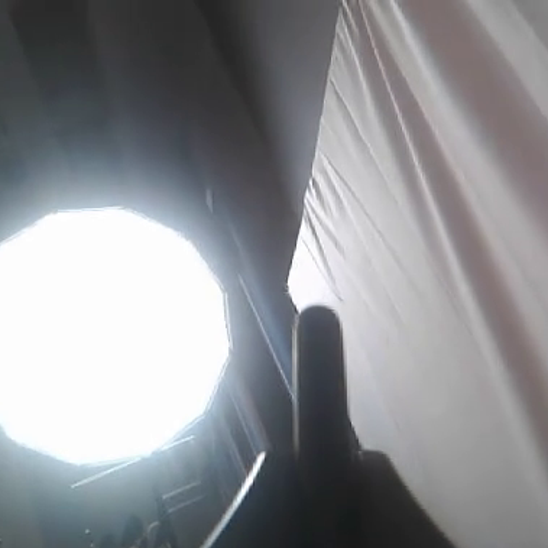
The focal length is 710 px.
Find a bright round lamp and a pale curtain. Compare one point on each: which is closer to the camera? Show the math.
Bright round lamp: pixel (96, 334), depth: about 253.4 cm
Pale curtain: pixel (544, 289), depth: about 83.3 cm
Comparison: 83.3 < 253.4
Closer to the camera: pale curtain
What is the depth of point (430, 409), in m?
1.425
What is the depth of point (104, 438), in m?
2.547
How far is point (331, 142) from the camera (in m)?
1.367
